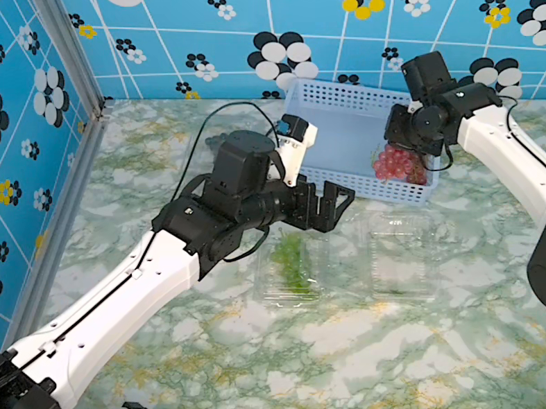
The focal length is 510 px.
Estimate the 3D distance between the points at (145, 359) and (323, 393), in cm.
30.1
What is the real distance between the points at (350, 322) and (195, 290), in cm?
28.4
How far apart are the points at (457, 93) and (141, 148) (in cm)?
74.2
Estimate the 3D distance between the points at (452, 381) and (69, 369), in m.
0.626
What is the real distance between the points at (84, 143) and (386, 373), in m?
0.855
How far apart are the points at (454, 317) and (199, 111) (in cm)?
71.5
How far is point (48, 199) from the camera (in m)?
1.072
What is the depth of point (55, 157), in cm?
114.8
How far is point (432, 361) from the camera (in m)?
0.851
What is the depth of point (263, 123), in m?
1.197
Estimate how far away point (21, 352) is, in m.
0.427
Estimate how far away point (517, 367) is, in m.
0.847
